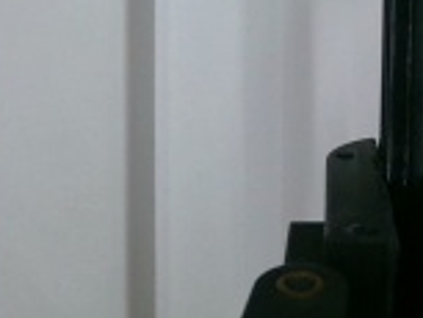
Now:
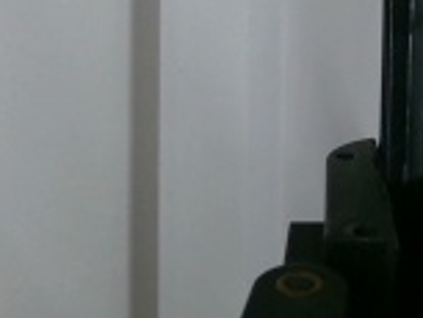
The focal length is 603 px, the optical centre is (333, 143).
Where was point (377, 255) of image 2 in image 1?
on the gripper
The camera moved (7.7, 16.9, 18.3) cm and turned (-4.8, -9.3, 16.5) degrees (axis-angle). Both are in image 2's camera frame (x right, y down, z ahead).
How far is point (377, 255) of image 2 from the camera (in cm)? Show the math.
Match in image 1: it moves with the camera, so can't triangulate
Depth ≈ 7.8 cm
